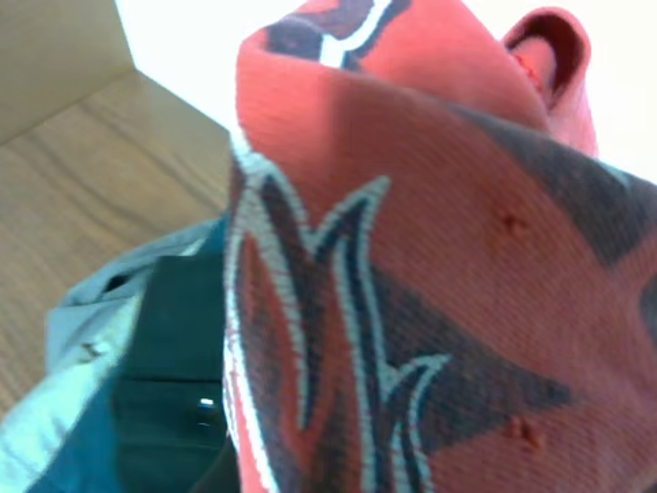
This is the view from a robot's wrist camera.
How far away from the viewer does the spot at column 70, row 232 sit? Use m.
The depth is 0.362 m.
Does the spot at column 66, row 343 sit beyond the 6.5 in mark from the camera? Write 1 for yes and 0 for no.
1
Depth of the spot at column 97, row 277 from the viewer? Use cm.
Close to 31.4 cm.
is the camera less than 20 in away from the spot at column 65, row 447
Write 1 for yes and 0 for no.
1
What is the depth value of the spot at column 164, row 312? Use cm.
Somewhere near 21.9 cm.
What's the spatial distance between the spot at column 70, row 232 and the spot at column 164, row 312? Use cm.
Best guess: 20.2 cm.
